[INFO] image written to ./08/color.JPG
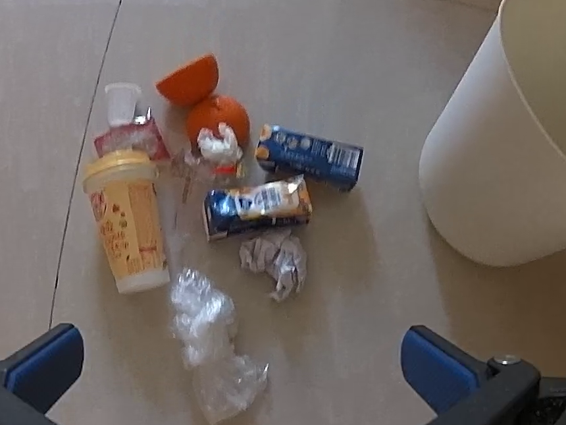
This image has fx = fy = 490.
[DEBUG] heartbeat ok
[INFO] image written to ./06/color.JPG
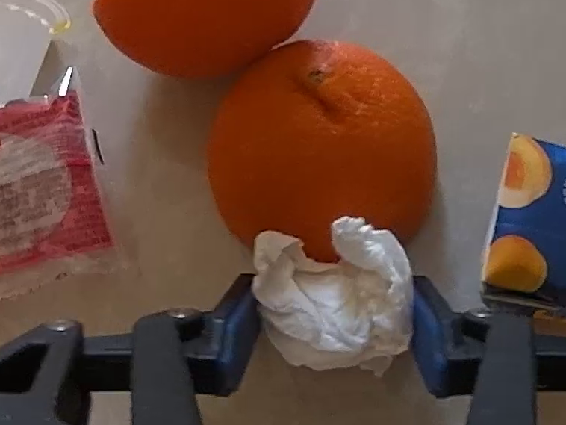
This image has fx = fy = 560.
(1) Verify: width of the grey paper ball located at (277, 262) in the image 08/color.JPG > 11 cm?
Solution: No.
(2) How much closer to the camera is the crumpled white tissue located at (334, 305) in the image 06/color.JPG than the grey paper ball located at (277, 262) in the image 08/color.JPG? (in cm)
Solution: 38.0 cm.
